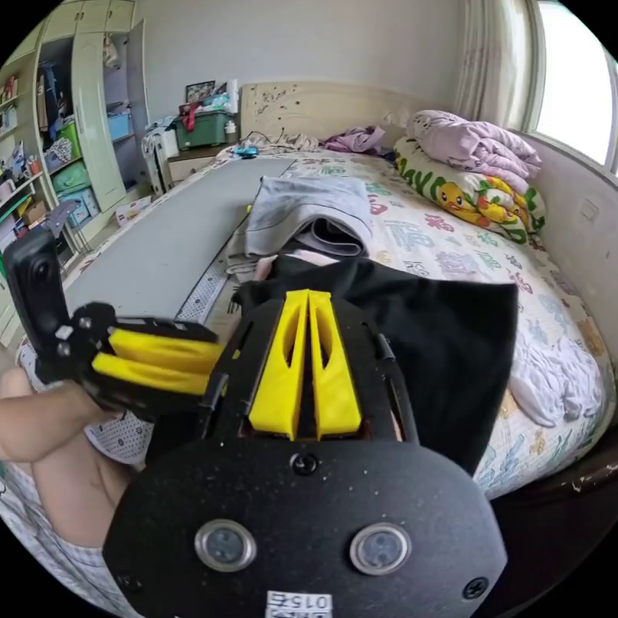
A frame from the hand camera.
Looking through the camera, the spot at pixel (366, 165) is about 128.9 cm away.
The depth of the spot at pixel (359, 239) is 35.8 cm.
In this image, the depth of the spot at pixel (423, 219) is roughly 74.3 cm.
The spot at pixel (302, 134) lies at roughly 144.3 cm from the camera.
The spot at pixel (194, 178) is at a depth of 104.5 cm.
